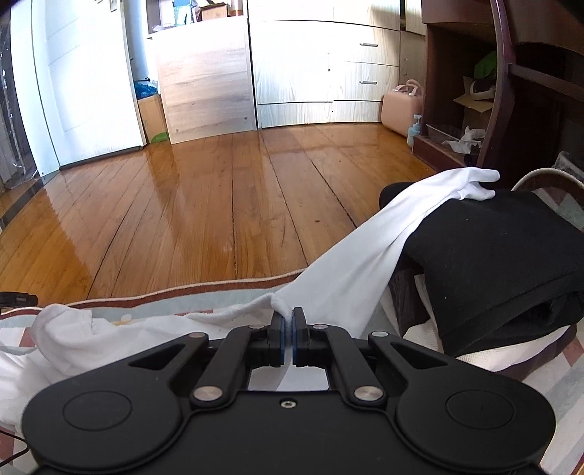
farther from camera: the surface at <276, 87> or the surface at <454, 264>?
=> The surface at <276, 87>
Can you measure the surface at <207, 81> to the surface at <454, 264>? (Unit: metres)
=> Approx. 1.265m
From this vantage point, how far off is the surface at <483, 273>? (Unit: metres)
=> Approx. 0.199m
